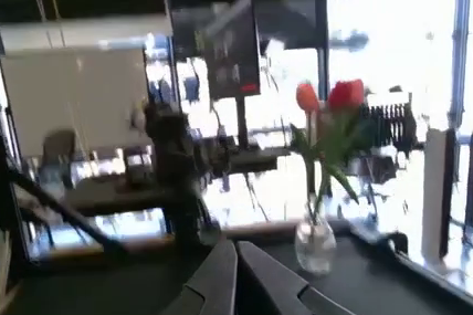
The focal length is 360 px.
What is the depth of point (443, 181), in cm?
231.3
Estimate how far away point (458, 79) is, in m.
3.92
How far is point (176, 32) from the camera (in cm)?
352.2
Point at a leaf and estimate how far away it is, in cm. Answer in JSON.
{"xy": [336, 172], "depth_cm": 64.2}
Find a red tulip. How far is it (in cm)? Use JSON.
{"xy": [306, 98], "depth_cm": 56.2}
